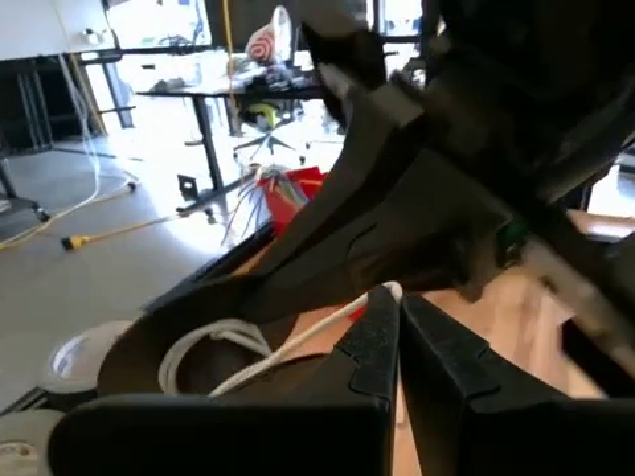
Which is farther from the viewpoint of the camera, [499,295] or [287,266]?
[499,295]

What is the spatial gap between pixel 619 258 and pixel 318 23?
14.0 cm

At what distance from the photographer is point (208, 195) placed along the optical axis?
117.68 inches

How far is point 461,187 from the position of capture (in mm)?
117

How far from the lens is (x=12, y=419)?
0.366m

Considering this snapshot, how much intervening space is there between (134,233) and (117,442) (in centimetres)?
284.4

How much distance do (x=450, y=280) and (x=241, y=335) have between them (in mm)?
76

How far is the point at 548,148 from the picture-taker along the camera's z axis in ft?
0.393

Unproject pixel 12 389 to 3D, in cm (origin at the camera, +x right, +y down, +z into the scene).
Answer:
(-109.0, 54.3, 159.5)

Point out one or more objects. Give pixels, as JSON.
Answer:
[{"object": "cord", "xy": [339, 312]}]

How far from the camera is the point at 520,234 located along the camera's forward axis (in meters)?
0.122

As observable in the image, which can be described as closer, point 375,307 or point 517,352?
point 375,307

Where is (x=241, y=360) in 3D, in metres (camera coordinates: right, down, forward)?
(-0.024, 0.040, 0.141)

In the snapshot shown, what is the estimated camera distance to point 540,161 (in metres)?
0.123

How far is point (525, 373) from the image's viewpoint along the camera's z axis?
62mm

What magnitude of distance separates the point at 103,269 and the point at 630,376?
251.8 cm

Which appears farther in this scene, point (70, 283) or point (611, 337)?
point (70, 283)

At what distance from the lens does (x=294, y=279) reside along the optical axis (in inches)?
5.31
